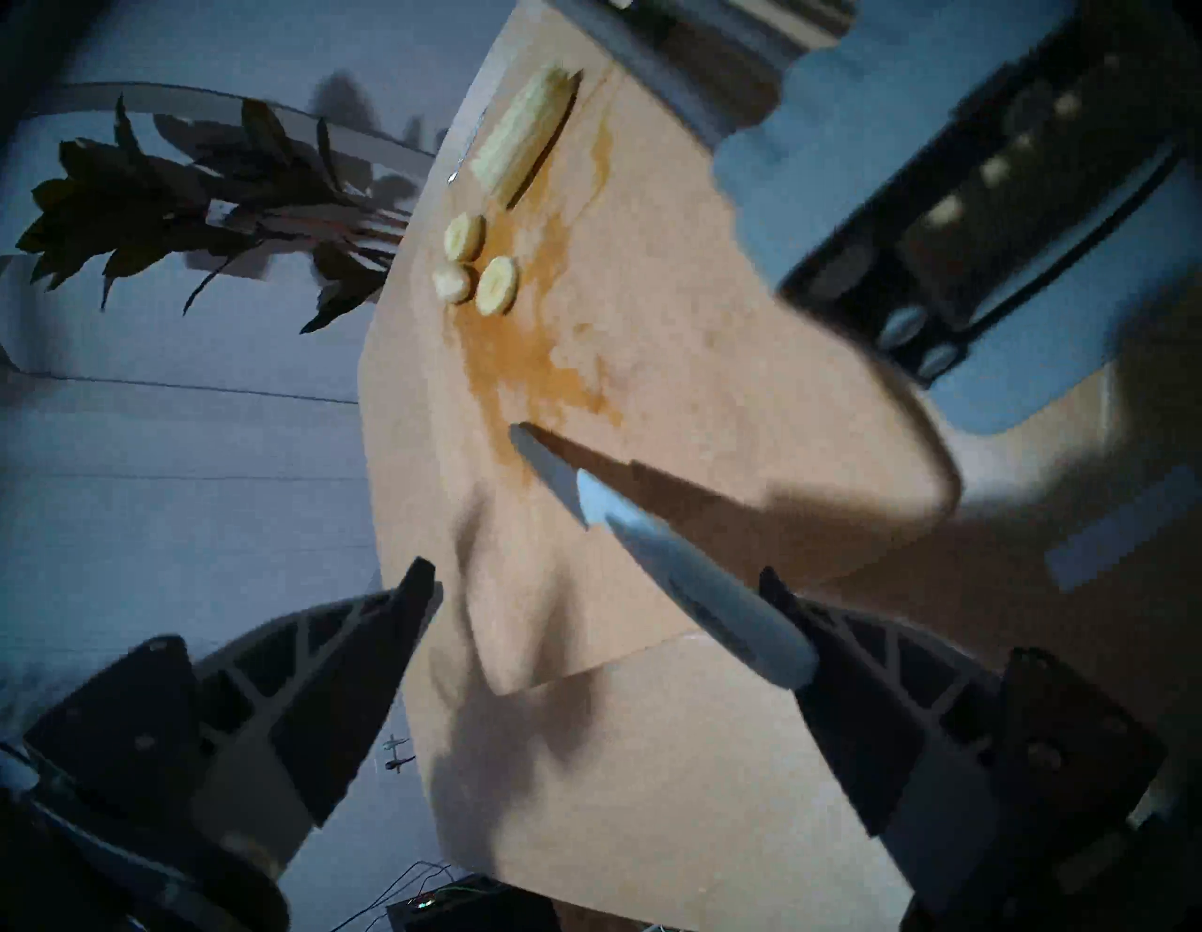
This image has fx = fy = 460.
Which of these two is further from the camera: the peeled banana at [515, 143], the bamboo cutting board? The peeled banana
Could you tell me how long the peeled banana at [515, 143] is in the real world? About 2.9 inches
